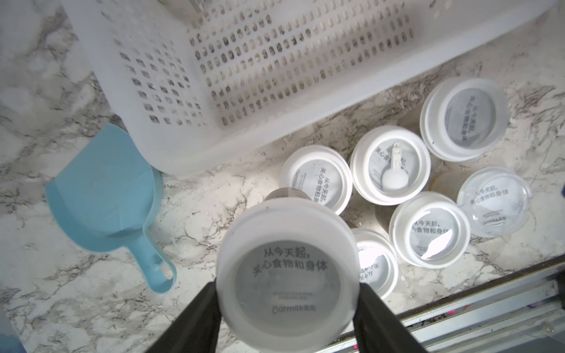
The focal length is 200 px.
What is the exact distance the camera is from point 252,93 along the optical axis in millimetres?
247

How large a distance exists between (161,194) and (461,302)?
0.431 metres

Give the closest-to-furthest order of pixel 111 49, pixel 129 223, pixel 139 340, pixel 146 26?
pixel 111 49 < pixel 146 26 < pixel 129 223 < pixel 139 340

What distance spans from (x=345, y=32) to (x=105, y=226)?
0.388 m

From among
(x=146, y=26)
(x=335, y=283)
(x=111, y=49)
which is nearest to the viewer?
(x=335, y=283)

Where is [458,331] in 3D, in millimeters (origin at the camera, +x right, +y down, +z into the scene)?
(246, 202, 280)

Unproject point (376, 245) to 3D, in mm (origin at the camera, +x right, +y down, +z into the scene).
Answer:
(86, 58, 188)

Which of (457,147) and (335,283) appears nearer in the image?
(335,283)

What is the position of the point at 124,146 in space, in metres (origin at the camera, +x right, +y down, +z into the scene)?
(-0.207, -0.040, 0.253)

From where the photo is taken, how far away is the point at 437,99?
0.593 ft

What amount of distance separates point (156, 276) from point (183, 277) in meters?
0.044

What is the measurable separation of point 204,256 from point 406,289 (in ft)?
0.937

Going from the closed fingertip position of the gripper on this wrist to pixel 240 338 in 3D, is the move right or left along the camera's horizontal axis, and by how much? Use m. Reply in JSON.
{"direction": "left", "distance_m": 0.021}

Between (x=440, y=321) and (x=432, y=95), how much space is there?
29.0 centimetres

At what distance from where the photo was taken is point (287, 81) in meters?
0.243

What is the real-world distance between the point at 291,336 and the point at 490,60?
359 millimetres

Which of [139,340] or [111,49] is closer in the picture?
[111,49]

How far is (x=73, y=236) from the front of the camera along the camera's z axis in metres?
0.253

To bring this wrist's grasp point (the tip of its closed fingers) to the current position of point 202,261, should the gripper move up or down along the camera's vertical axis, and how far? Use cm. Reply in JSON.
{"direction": "down", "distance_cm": 5.6}

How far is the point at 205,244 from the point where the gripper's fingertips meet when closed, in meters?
0.211

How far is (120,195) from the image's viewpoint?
262 mm

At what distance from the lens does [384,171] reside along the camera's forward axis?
0.624 feet

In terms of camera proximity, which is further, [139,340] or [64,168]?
[139,340]

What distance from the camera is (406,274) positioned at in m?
0.275

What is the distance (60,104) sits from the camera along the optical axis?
25.3cm

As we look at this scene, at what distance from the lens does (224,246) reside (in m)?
0.087

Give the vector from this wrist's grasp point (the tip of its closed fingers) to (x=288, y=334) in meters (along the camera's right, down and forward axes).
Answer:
(0.001, 0.016, -0.004)
